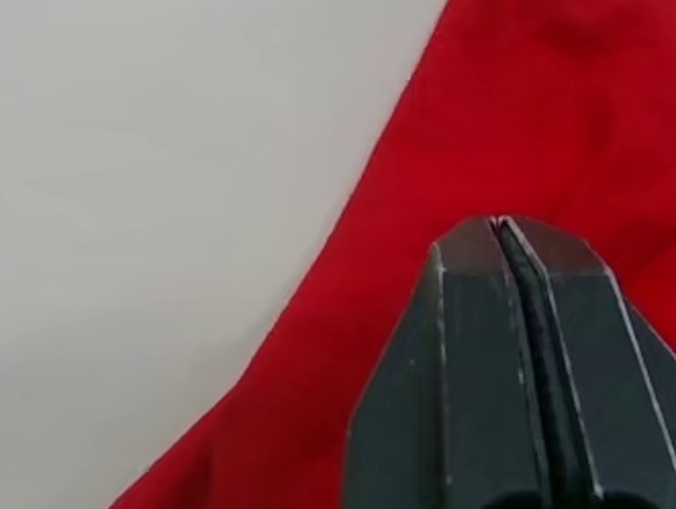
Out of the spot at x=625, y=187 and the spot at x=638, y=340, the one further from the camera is the spot at x=625, y=187.
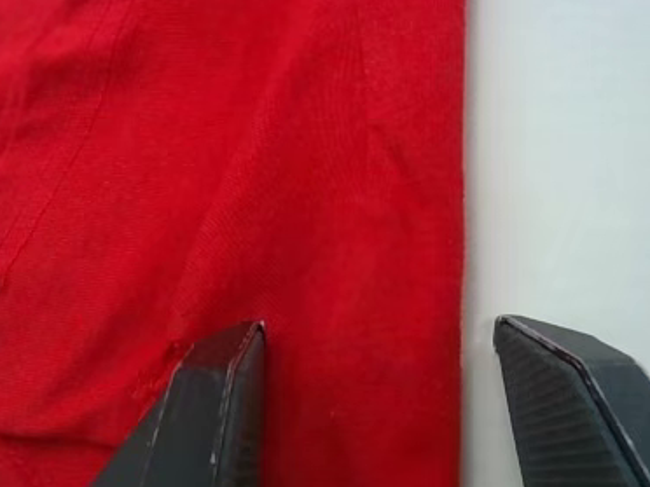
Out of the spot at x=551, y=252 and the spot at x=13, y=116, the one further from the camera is the spot at x=13, y=116.
